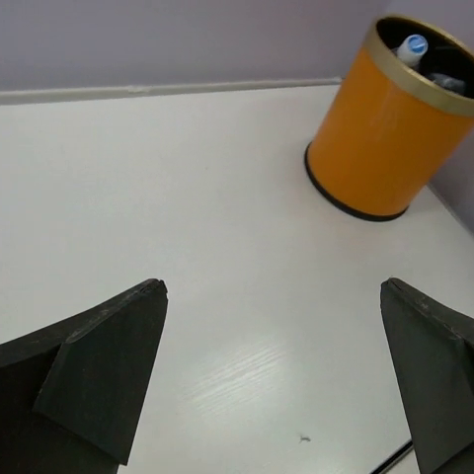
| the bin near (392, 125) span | 13.5 inches. |
